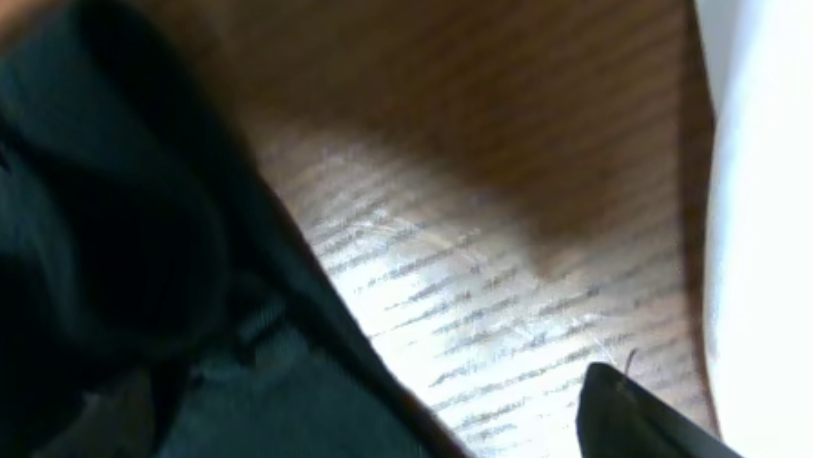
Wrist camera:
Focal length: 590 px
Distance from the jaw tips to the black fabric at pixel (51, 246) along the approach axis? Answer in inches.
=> ~1.3 inches
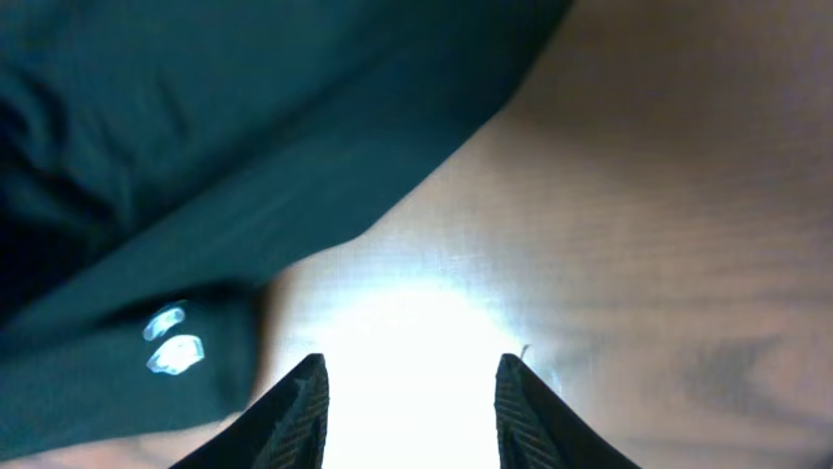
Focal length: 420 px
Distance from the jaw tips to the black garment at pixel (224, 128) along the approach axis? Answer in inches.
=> ~6.1 inches
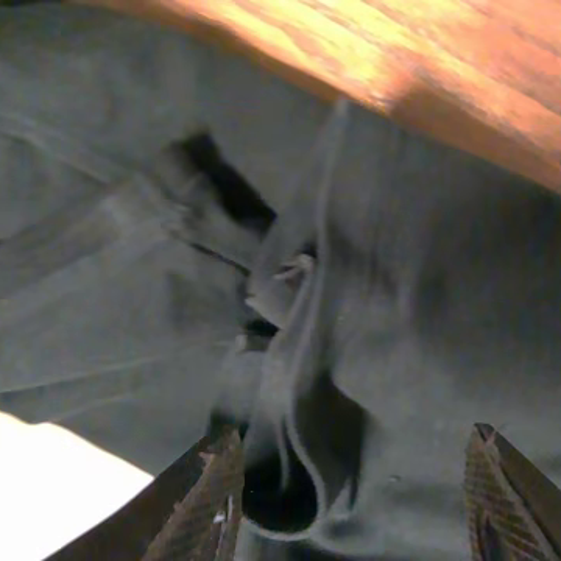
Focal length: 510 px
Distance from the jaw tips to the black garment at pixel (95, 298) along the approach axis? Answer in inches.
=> ~3.2 inches
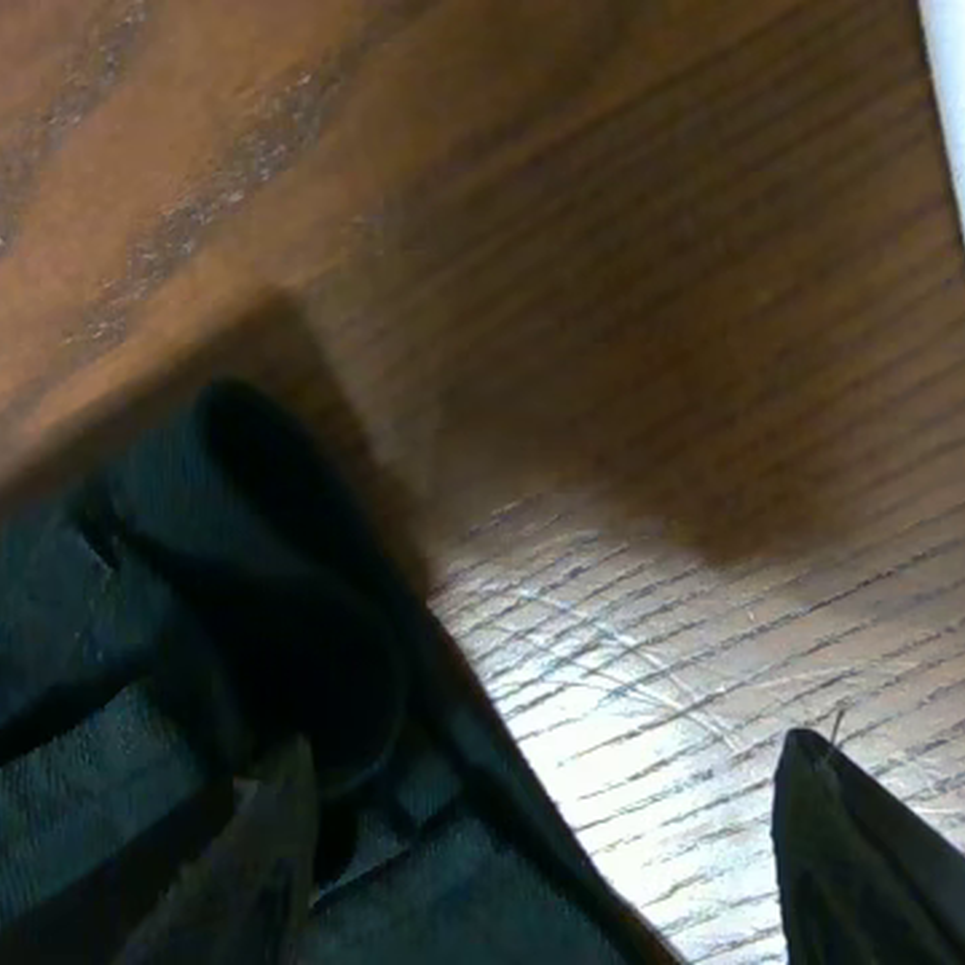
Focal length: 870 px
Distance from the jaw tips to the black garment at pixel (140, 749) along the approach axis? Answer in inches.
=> ~0.8 inches
